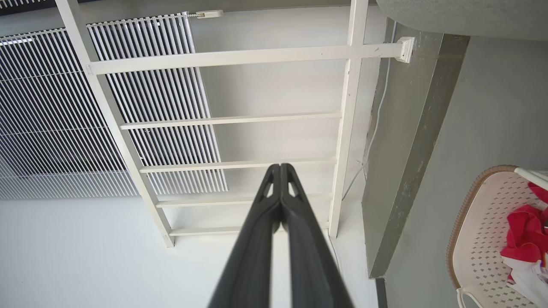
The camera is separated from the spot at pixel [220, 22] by 82.5 cm.
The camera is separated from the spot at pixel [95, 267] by 107.2 cm.
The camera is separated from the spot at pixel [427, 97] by 56.7 cm.
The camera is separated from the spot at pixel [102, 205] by 117.9 cm.
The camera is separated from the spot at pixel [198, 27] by 83.3 cm.
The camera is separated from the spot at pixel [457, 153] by 55.2 cm.
